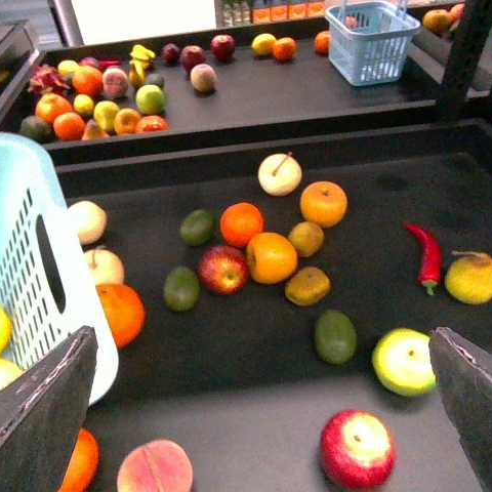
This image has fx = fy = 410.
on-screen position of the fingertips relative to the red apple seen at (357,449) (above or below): above
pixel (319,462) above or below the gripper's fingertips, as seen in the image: below
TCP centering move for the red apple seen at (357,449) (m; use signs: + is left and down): [-0.13, 0.32]
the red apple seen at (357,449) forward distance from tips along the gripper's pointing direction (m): 0.18
